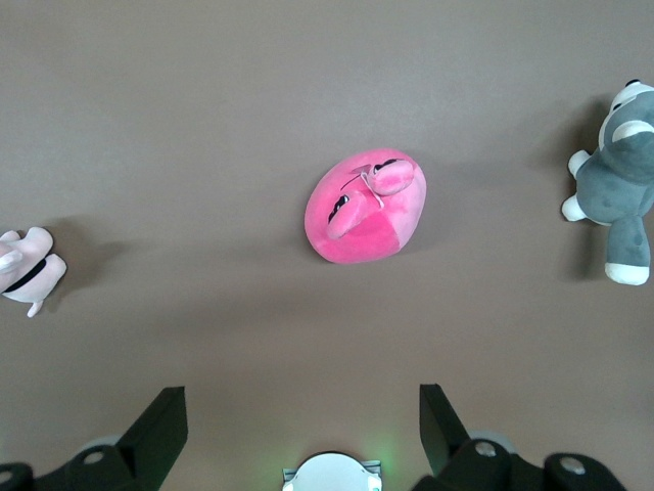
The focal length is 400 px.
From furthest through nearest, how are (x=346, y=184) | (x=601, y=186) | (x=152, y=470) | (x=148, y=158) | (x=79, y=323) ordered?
(x=79, y=323)
(x=148, y=158)
(x=601, y=186)
(x=346, y=184)
(x=152, y=470)

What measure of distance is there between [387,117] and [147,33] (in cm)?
39.3

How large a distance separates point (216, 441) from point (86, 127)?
59.9 centimetres

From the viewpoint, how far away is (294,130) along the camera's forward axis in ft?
2.069

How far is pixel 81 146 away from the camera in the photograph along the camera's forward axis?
637 mm

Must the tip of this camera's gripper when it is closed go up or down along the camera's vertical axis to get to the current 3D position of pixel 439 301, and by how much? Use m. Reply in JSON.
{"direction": "down", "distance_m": 0.034}

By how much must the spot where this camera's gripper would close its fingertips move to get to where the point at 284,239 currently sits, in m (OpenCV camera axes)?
(-0.065, -0.072, 0.502)

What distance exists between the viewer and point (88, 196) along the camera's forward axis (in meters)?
0.654

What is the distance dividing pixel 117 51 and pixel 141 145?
14.5cm

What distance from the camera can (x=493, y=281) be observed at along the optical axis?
2.220ft

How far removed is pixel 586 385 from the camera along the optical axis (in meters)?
0.713

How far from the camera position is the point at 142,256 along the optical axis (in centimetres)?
67.3

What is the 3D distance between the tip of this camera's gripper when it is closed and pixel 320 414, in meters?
0.620

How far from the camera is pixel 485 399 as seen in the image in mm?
721

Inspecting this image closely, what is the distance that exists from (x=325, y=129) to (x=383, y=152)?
0.124 metres

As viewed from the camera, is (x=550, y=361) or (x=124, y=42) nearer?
(x=124, y=42)

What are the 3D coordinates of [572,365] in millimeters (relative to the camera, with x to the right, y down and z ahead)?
(438, 213, 705)

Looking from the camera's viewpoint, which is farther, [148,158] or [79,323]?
[79,323]

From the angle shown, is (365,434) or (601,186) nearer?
(601,186)

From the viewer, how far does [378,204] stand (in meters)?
0.499

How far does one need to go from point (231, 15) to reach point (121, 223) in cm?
37.7

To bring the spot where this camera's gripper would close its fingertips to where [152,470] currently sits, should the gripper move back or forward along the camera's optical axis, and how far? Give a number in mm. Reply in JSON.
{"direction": "back", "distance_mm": 42}

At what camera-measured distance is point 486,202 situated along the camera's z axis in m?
0.650

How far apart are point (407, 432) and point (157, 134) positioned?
26.88 inches

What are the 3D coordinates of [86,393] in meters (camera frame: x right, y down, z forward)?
(-0.451, 0.271, 0.727)

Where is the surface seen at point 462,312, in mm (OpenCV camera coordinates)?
(232, 114, 688)

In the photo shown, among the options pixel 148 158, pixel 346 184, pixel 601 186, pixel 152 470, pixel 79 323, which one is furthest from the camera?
pixel 79 323
